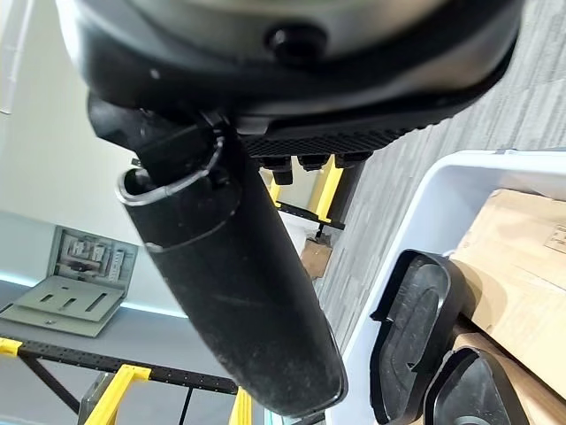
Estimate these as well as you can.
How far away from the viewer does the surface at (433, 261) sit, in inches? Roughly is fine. approx. 15in
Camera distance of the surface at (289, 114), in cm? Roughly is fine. approx. 5cm
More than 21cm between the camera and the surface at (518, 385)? yes
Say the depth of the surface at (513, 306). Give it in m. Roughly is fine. approx. 0.33m
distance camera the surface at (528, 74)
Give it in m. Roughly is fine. approx. 0.81m
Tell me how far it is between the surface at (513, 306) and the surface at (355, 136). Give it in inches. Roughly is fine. approx. 16in
